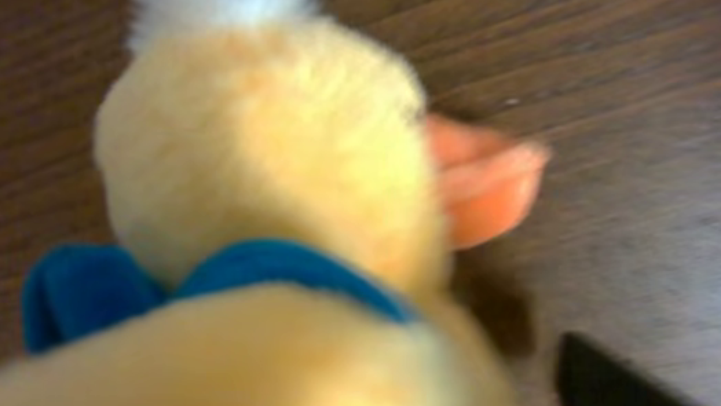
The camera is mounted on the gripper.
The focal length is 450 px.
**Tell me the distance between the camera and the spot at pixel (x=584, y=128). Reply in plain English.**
About 3.7 in.

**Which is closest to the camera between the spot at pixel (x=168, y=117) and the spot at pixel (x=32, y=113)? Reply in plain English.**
It looks like the spot at pixel (x=168, y=117) is nearer.

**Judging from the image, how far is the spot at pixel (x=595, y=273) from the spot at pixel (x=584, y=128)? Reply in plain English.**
I get 1.3 in.

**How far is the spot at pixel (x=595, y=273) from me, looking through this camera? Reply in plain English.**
4.0 in.

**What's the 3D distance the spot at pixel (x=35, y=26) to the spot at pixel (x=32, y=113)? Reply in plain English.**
Roughly 0.8 in.

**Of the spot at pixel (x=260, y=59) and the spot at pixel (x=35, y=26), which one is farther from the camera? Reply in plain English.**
Probably the spot at pixel (x=35, y=26).

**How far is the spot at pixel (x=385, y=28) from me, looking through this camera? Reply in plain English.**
3.8 in, roughly.

